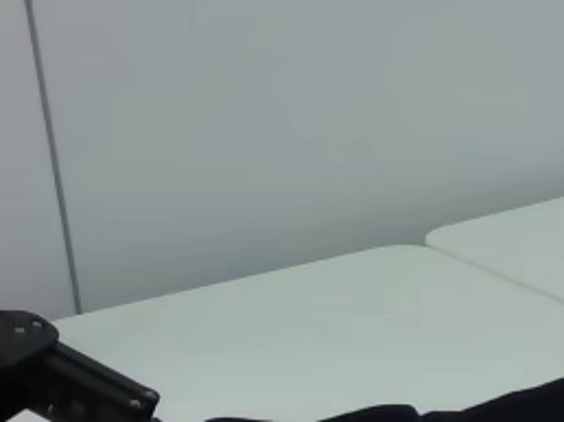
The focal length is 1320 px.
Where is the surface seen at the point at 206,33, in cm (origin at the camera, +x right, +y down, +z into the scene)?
(-4.7, -11.1, 83.7)

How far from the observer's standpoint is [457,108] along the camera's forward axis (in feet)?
2.984

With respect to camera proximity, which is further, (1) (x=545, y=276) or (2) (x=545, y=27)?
(2) (x=545, y=27)

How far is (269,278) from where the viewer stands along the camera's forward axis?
813mm

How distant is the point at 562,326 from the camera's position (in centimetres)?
68.0

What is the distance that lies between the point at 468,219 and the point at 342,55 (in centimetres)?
15.4

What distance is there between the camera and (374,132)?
2.925 ft

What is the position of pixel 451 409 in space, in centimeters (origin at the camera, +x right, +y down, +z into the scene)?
(7.7, 9.0, 59.3)

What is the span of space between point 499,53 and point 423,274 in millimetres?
201

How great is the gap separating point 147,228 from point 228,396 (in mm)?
236

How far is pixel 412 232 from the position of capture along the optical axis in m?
0.918

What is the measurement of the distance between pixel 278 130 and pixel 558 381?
0.321 metres

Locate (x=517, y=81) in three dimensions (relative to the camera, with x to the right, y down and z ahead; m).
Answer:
(0.164, -0.090, 0.922)

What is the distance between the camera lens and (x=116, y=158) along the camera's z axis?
834mm

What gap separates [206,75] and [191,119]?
29mm

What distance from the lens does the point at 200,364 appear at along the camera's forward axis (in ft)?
2.239

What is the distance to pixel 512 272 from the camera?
0.776 m

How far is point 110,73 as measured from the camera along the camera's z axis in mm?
821

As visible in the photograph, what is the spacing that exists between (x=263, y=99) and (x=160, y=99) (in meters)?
0.068
